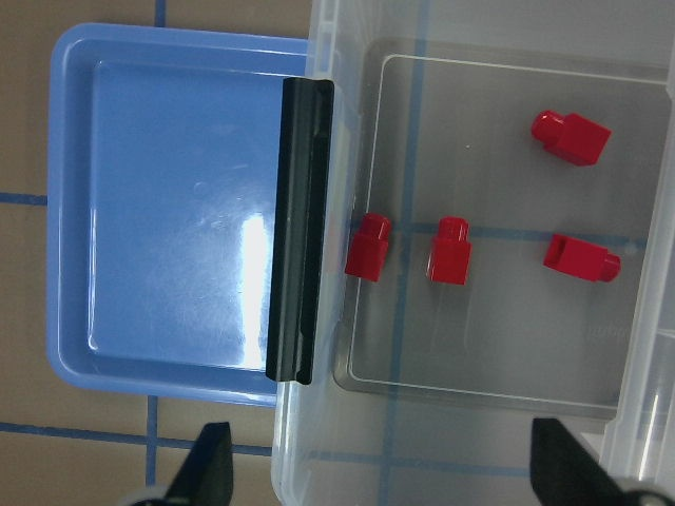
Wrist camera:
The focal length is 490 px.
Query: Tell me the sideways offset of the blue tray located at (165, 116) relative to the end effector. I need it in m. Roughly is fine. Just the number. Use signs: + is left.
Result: 0.18
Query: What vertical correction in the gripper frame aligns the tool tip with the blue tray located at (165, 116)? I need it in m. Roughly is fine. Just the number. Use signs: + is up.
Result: 0.15
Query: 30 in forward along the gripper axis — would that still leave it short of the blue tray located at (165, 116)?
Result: No
